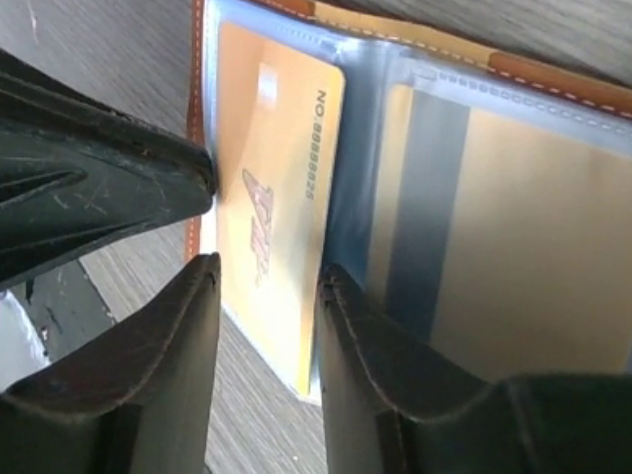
(1) Need depth of pixel (98, 241) from the camera. Use meters. Just the number.
Solution: 0.174
(2) Which object lies further away from the lens, pixel (584, 320) or pixel (507, 426)?
Solution: pixel (584, 320)
(3) What's the camera's distance to pixel (241, 189) (meters)? Just the number.
Solution: 0.168
(4) I'd like to know the distance between pixel (98, 241) and pixel (507, 426). Use meters. Just the number.
Solution: 0.154
(5) Which of pixel (592, 56) and pixel (12, 172) is at the front, depth-wise?
Solution: pixel (592, 56)
(6) Quick one: depth of pixel (428, 328) (meters)? Just the number.
Solution: 0.134
